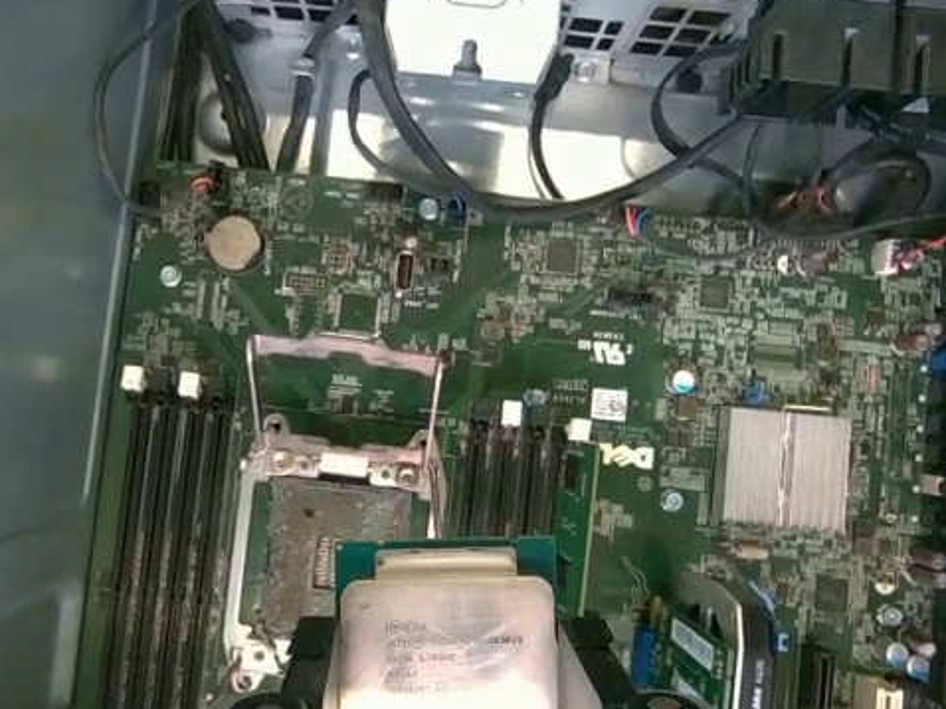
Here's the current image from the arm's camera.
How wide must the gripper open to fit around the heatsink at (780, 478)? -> 4.8cm
